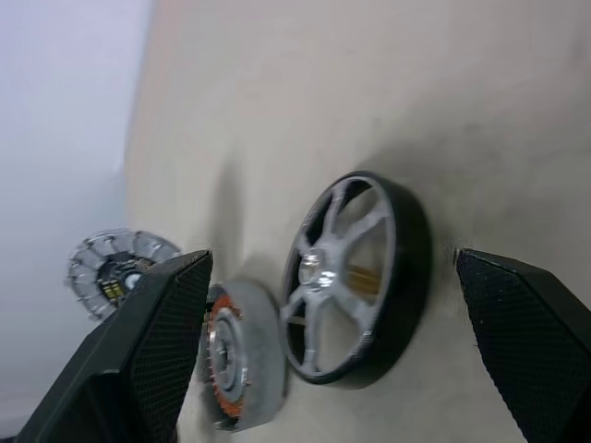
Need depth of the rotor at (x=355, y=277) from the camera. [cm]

13.2 centimeters, roughly.

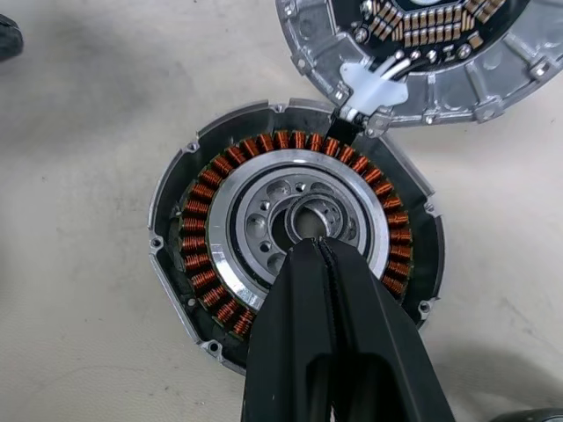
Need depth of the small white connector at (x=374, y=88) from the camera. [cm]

11.8 centimeters, roughly.

